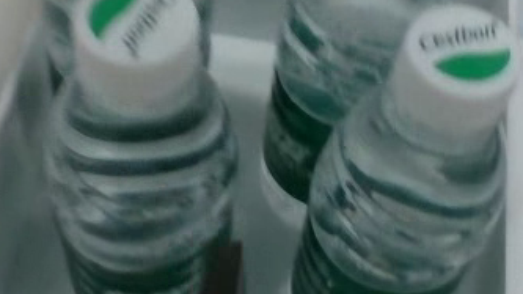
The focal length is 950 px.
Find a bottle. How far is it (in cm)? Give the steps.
Location: (142, 150)
Edge pixels: (46, 168), (230, 126)
Size in the image = sqrt((230 - 46)^2 + (168 - 126)^2) = 189 px
True size: about 5.5 cm
Distance from the camera = focal length * true size / size in the image = 950 * 5.5 / 189 = 27.6 cm
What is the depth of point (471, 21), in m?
0.250
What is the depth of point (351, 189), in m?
0.281
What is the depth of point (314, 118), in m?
0.339
